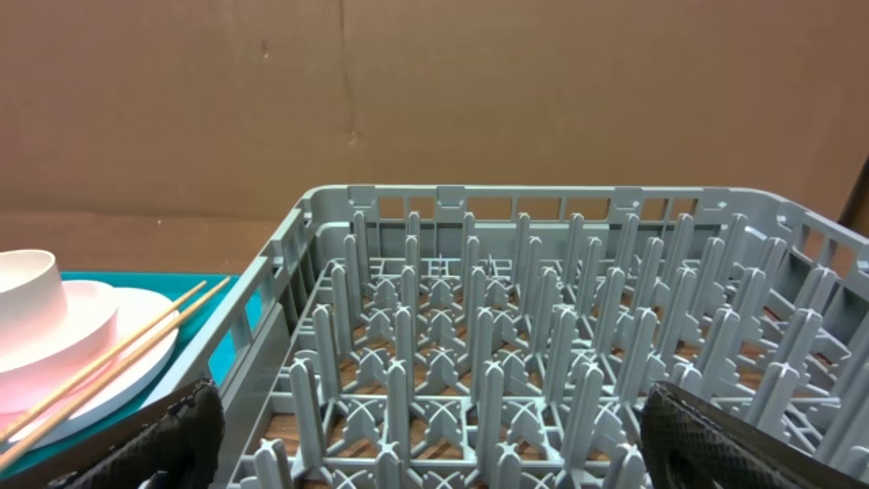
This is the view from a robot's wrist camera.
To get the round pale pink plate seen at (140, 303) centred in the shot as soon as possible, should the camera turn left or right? left
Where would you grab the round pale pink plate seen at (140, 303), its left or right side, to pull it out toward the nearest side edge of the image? left
